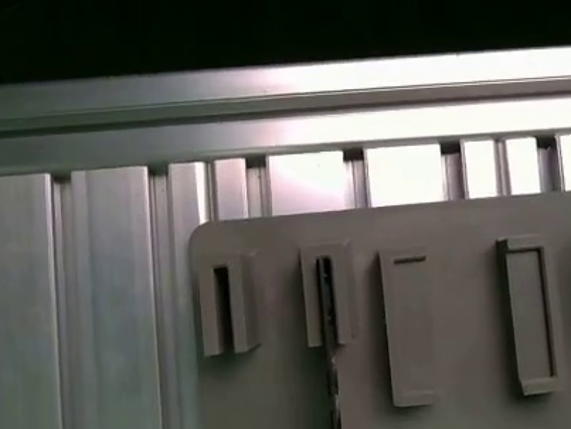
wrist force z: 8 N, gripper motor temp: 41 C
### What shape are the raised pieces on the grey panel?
Upright rectangles

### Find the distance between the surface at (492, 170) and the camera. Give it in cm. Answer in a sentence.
The camera is 22.2 cm from the surface at (492, 170).

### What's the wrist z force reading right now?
The wrist z force is reading 8 N.

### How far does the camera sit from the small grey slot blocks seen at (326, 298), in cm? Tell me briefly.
Estimated at 19.2 cm.

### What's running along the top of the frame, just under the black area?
Shiny metal rail

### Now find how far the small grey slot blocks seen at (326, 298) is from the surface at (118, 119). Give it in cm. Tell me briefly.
Estimated: 11.6 cm.

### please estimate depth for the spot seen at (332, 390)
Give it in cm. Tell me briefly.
20.7 cm.

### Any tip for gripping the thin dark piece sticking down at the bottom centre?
Grip lightly, pull straight, don't bend it

